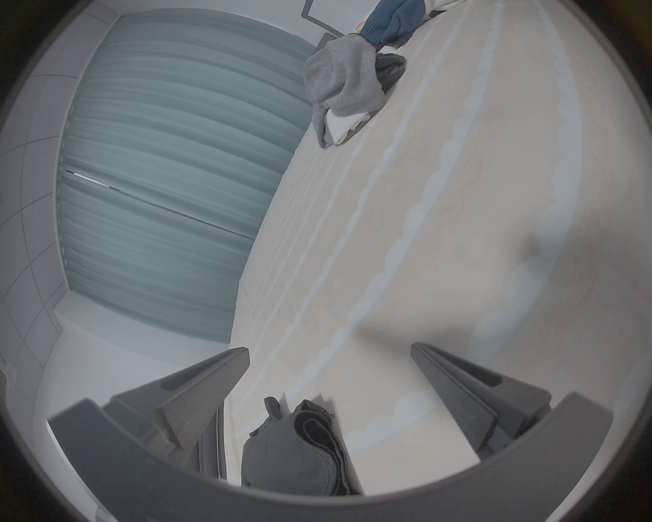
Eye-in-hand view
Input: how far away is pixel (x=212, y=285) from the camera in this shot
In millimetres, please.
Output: Maybe 1603 mm.
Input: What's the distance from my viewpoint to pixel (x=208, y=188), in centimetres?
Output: I'd say 117.9 cm.
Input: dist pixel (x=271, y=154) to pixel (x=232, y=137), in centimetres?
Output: Looks like 33.4 cm.
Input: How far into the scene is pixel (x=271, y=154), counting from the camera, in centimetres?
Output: About 120.0 cm from the camera.
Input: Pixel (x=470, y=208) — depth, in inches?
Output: That's 3.1 in.
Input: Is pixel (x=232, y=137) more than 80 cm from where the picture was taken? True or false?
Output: True.
